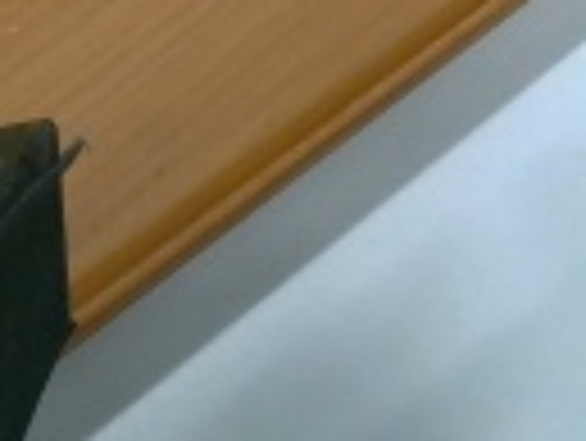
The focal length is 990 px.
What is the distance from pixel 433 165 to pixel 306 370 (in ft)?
0.118

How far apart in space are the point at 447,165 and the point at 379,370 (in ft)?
0.106

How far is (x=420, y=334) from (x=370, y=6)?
51mm

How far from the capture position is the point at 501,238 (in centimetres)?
14.4

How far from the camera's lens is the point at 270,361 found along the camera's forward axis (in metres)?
0.135

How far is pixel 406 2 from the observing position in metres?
0.153

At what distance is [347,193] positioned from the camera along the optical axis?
0.144 meters

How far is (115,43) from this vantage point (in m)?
0.147

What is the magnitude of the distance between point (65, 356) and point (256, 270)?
0.028 meters

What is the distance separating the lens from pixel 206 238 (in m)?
0.129

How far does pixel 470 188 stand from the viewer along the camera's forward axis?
5.73 inches

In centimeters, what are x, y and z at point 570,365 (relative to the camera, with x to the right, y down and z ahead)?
(3.8, 2.0, 13.8)

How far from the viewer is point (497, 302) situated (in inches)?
5.52

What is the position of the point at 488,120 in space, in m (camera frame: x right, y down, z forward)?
(0.030, -0.015, 0.149)

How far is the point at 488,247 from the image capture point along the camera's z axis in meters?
0.143

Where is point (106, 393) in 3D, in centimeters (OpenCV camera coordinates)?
(-2.5, 2.3, 13.2)
